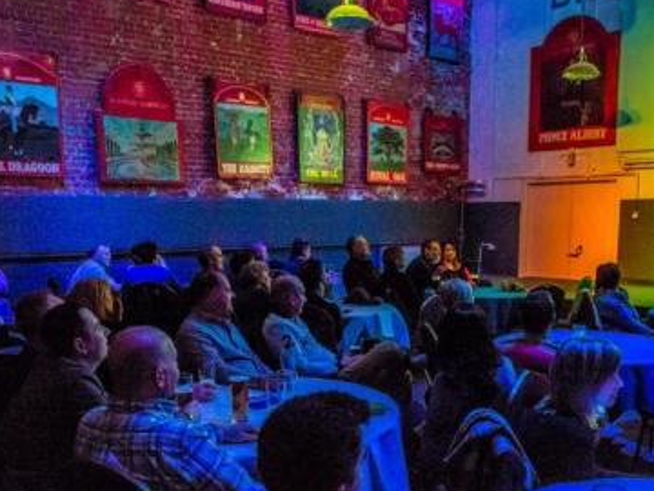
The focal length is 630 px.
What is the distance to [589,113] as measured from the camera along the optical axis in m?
10.6

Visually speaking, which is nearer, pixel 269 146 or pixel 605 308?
pixel 605 308

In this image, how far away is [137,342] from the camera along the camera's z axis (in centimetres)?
194

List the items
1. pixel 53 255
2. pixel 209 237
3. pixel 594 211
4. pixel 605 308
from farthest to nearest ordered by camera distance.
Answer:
1. pixel 594 211
2. pixel 209 237
3. pixel 53 255
4. pixel 605 308

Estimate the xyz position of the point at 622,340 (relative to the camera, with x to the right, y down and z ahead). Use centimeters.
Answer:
(196, 63, 412)

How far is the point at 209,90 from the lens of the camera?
29.1 ft

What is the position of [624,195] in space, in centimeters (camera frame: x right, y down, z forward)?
(496, -83, 1035)

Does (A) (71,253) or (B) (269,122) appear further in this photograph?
(B) (269,122)

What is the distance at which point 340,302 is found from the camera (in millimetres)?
6475

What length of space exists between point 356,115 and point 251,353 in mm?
7390

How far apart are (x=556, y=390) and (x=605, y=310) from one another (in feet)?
8.92

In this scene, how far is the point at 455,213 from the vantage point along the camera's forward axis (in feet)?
39.7

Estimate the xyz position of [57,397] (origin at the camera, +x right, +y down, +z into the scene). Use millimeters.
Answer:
(-909, 513, 2190)

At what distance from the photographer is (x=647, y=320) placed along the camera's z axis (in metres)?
5.74

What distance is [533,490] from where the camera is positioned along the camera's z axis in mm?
1825

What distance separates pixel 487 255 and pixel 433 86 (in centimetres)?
339

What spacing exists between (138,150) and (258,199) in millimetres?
1919

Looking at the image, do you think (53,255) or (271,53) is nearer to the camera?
(53,255)

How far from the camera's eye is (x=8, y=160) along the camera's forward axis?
23.8 ft

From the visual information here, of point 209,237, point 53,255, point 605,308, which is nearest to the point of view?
point 605,308

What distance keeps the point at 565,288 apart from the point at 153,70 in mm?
7002

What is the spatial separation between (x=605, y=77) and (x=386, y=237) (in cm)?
457

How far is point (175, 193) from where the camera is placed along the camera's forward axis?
340 inches
